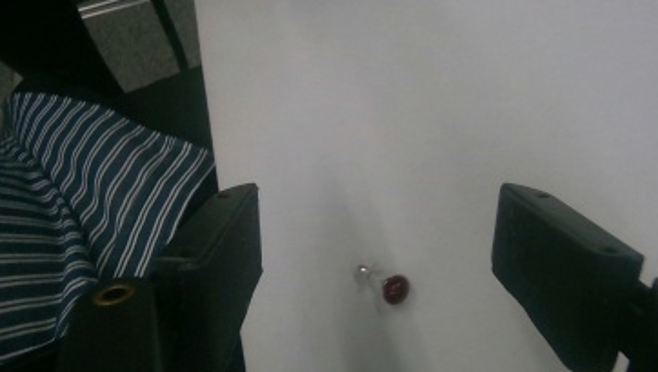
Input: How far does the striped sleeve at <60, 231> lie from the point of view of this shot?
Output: Around 20.9 centimeters.
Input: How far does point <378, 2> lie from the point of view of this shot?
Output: Around 19.8 centimeters.
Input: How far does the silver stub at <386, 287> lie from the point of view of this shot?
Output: Around 14.5 centimeters.
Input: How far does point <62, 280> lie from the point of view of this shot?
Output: Around 18.5 centimeters.
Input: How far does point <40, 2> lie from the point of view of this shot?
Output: Around 29.4 centimeters.
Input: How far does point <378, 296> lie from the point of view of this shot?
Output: Around 15.0 centimeters.
